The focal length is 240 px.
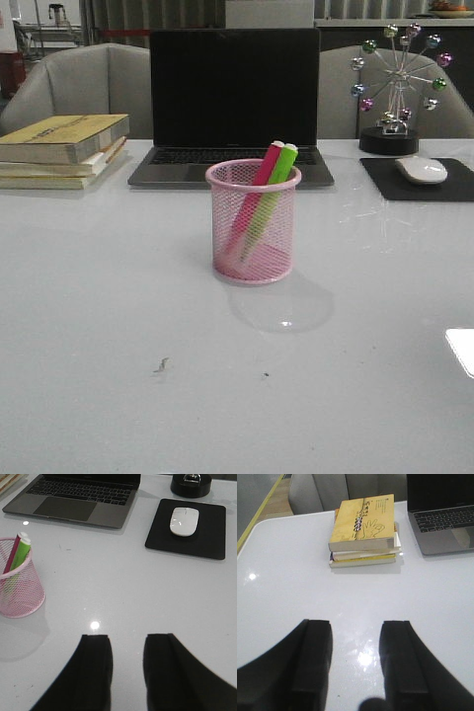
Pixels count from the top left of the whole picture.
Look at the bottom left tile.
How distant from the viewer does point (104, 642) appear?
10.0 cm

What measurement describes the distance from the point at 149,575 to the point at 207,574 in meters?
0.11

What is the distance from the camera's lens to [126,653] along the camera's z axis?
36.1cm

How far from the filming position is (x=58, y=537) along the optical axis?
0.55 meters

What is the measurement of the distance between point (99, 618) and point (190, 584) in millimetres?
179

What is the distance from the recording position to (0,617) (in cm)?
40.8

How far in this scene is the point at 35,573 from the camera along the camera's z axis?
1.274 feet

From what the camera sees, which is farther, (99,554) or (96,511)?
(96,511)

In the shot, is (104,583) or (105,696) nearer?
(105,696)

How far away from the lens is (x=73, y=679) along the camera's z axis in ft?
0.26

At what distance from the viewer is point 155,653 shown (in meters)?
0.09

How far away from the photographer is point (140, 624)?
392mm

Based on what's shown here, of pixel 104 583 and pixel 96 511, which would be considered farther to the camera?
pixel 96 511

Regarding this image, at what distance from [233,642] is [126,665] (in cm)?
16.5

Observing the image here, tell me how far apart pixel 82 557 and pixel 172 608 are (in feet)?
0.69

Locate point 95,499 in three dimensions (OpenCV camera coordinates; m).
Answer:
(-0.058, -0.242, 0.630)

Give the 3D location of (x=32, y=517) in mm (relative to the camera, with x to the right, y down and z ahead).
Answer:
(-210, -184, 597)
